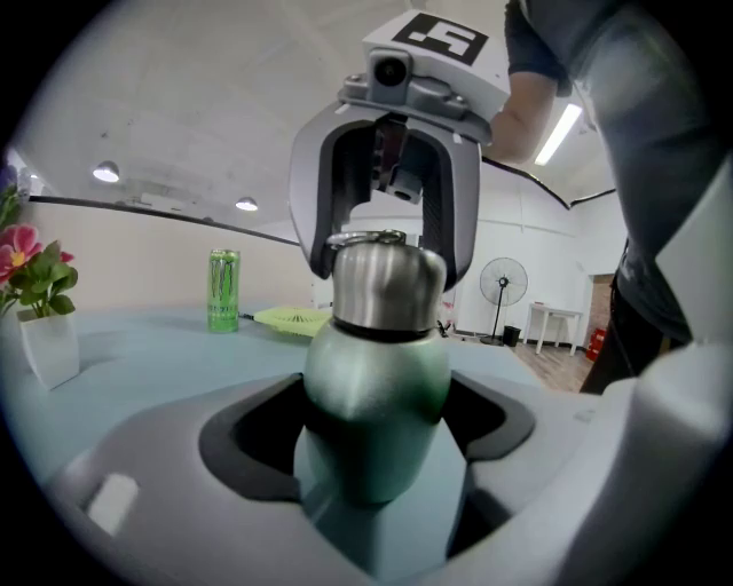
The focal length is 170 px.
* **green travel cup (x, y):** (377, 394)
* **the green drink can depth estimate:** 10.1 inches.
* **silver lid position in the image:** (387, 282)
* **viewer distance to the spot at pixel (272, 143):** 114.5 inches.
* **the spot at pixel (472, 211) depth value:** 2.6 inches.
